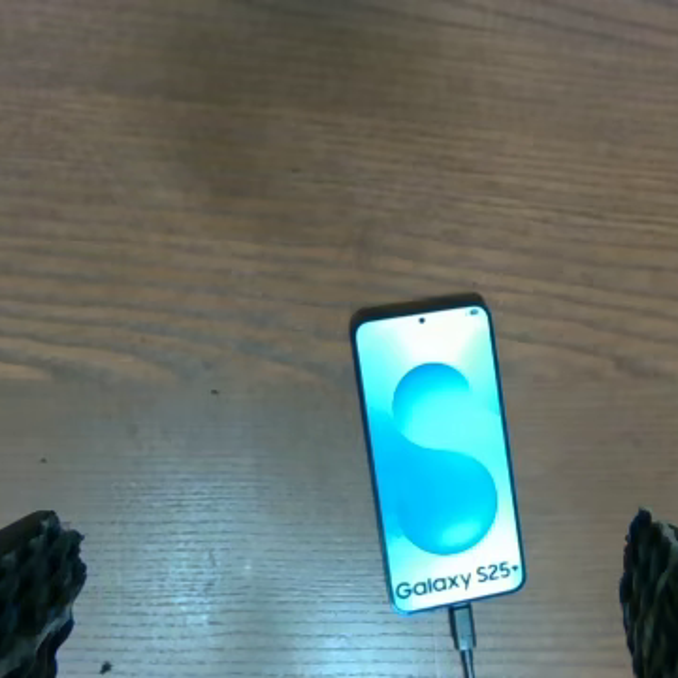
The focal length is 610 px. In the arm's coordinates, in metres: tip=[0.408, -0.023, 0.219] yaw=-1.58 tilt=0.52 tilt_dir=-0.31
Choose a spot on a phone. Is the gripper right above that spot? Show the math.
Phone: at (434, 417)
Going straight down, the gripper lands at: (282, 419)
Offset right in the picture ≈ 0.078 m
Offset up in the picture ≈ 0.002 m
Picture right, in the arm's axes = (cos(yaw), sin(yaw)) = (cos(-1.58), sin(-1.58)) = (-0.009, -1.000)
Picture up, in the arm's axes = (-sin(yaw), cos(yaw)) = (1.000, -0.009)
Move = offset right · picture right + offset up · picture up = 0.078 · (-0.009, -1.000) + 0.002 · (1.000, -0.009) = (0.001, -0.078) m
Goal = tip + move = (0.408, -0.023) + (0.001, -0.078) = (0.409, -0.101) m
Length of the move = √(0.001² + (-0.078)²) = 0.078 m
Lined up (within 0.02 m)? 0.078 ≥ 0.02, so no
